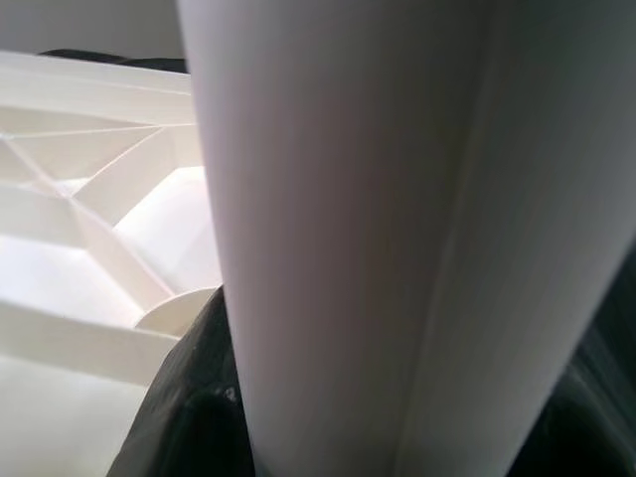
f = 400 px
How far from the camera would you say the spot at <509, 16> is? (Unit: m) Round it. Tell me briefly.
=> The distance from the camera to the spot at <509, 16> is 0.04 meters.
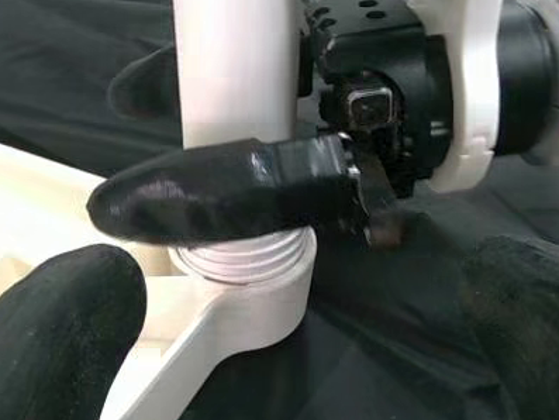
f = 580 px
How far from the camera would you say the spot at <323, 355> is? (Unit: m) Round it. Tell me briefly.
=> The distance from the camera to the spot at <323, 355> is 0.20 meters.
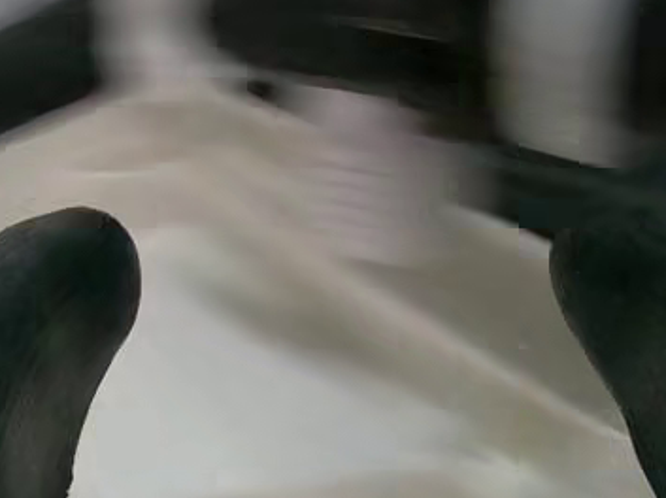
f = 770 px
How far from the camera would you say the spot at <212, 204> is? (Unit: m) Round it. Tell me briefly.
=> The distance from the camera to the spot at <212, 204> is 0.30 meters.
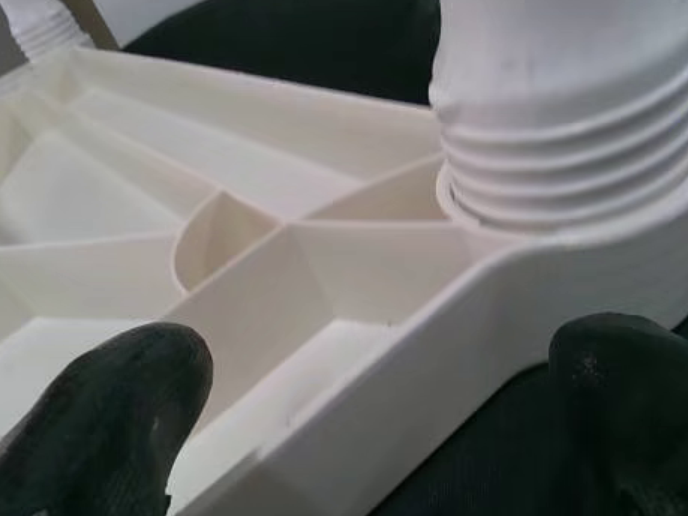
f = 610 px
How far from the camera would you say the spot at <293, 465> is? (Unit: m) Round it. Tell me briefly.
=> The distance from the camera to the spot at <293, 465> is 0.10 meters.
